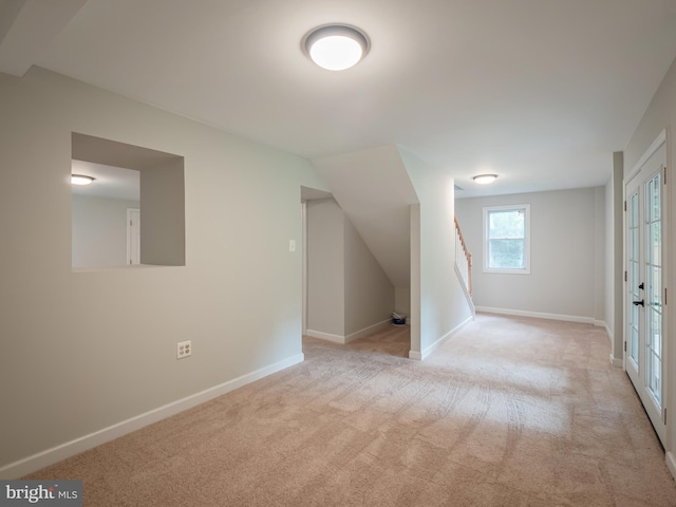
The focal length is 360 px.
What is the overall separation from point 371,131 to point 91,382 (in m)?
2.82

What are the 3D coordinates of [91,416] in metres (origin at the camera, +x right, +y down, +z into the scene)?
(-1.59, 1.05, 2.29)

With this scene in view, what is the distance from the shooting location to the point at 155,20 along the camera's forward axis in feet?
5.37

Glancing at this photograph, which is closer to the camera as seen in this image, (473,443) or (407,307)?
(473,443)

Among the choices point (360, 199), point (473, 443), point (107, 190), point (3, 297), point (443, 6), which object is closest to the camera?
point (443, 6)

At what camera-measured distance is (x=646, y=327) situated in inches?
109

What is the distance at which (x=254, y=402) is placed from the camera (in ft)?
9.47

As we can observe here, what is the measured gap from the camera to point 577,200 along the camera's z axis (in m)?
6.10

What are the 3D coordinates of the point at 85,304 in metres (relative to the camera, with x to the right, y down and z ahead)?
(-1.61, 0.33, 2.27)

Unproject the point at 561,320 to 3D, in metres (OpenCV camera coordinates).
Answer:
(3.90, 1.17, 6.21)

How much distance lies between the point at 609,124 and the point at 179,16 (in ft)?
10.8

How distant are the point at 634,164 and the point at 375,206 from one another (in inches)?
99.0

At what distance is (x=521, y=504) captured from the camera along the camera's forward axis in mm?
1740

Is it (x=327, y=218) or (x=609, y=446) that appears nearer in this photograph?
(x=609, y=446)

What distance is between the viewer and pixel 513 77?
7.11 ft

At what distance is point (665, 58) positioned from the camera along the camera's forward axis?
198 centimetres

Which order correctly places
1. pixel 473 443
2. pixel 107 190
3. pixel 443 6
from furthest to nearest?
1. pixel 107 190
2. pixel 473 443
3. pixel 443 6

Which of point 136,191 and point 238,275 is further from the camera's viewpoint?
point 136,191

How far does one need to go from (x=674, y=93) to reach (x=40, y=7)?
3.10m

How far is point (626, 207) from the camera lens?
3488 mm

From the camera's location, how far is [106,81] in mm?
2240

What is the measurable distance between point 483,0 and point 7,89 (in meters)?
2.47

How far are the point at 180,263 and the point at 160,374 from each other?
849 mm
